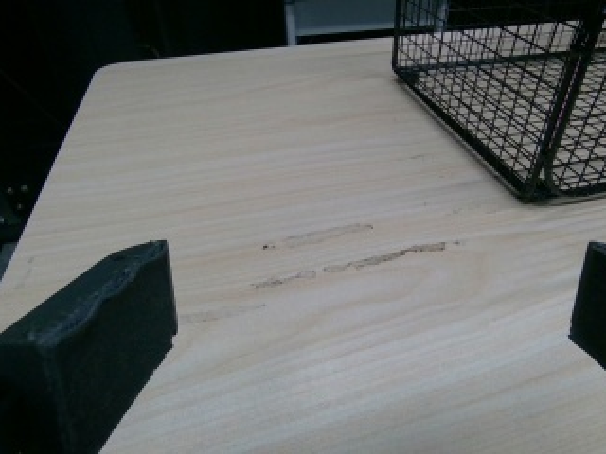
As the crow flies, the surface at (262, 244) to the surface at (436, 133) is 15.8 centimetres.
Along the camera's viewing axis, the surface at (288, 70) is 39.5 centimetres out.
In camera coordinates, the surface at (368, 103) has a depth of 33.1 centimetres.
From the viewpoint of this photo, the surface at (262, 244) is 20.9 centimetres away.
